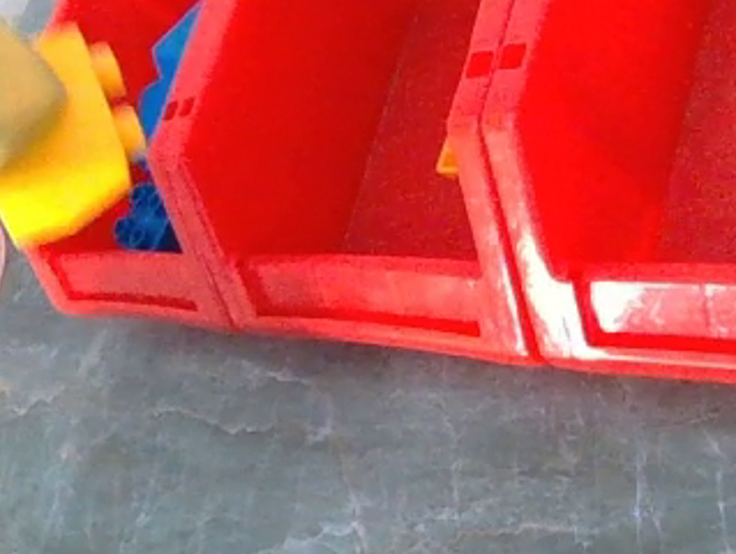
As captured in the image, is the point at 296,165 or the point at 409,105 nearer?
the point at 296,165

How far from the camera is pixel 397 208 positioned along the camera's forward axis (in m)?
0.322

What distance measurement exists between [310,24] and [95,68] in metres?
0.124

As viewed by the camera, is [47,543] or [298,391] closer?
[298,391]

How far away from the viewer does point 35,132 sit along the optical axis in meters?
0.188

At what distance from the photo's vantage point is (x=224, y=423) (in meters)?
0.341

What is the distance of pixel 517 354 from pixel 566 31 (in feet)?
0.263

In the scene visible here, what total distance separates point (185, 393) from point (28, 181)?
0.176 meters

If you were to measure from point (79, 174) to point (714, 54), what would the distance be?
7.13 inches

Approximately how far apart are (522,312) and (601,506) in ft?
0.190

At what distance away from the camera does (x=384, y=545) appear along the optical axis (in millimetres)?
273

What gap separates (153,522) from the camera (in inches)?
13.58

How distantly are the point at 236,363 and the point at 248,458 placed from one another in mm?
41

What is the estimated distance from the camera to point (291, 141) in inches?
12.26

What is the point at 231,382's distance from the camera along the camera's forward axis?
34.8cm

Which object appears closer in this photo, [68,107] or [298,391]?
[68,107]

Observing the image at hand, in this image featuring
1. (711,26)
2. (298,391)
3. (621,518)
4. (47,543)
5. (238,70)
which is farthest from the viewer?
(47,543)

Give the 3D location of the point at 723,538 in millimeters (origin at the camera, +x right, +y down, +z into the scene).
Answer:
(86, 63, 212)

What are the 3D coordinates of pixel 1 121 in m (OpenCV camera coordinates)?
(-0.067, -0.028, 0.168)

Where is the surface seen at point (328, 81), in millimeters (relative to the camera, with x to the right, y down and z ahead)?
(-14, -69, 323)

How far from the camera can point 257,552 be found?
305 millimetres

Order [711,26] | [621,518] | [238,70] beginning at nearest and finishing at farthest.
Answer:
[621,518] → [711,26] → [238,70]

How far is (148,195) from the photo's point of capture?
0.389 m
